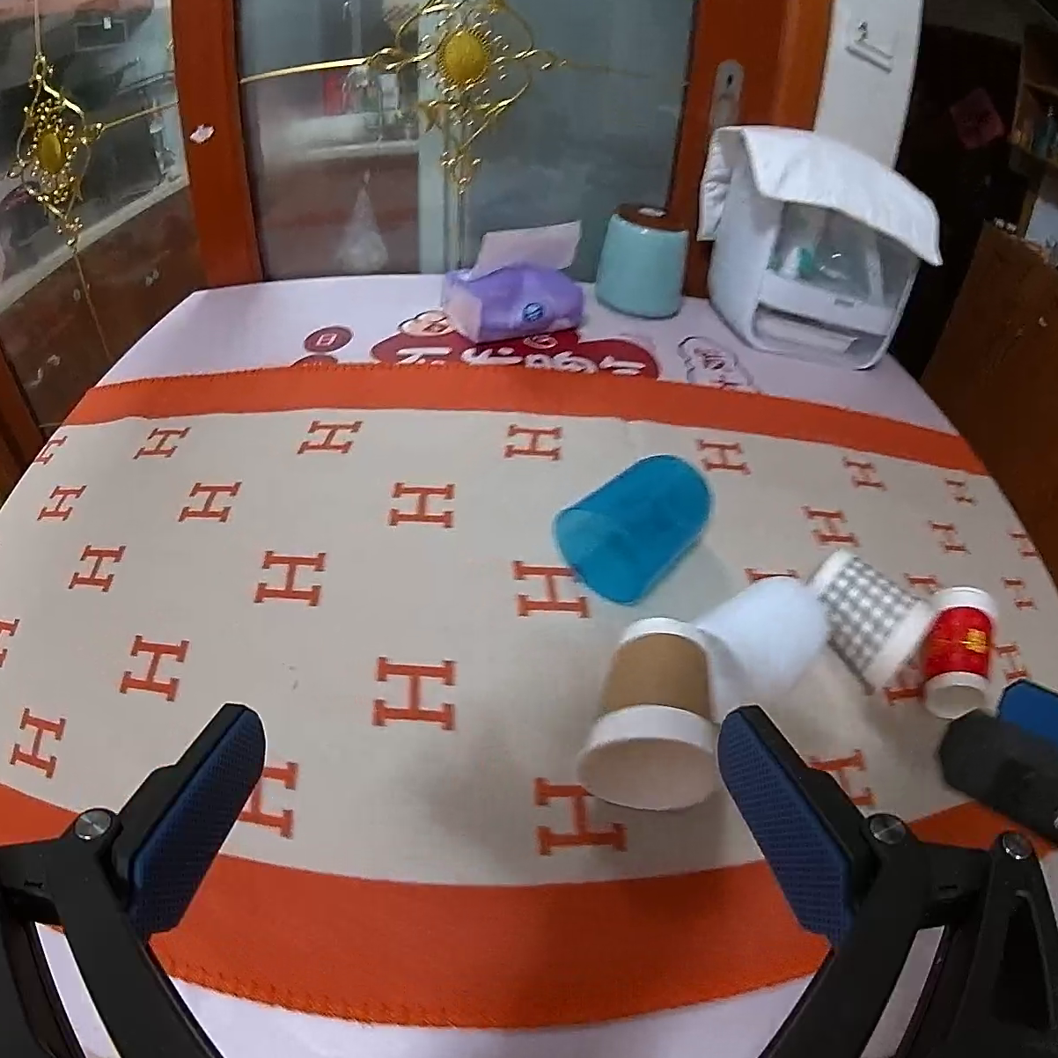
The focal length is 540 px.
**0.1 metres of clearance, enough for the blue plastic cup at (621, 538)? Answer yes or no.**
yes

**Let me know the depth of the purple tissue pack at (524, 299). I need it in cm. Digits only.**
54

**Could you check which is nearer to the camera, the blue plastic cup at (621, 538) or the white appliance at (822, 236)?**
blue plastic cup

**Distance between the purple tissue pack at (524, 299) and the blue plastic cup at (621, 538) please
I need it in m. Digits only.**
0.35

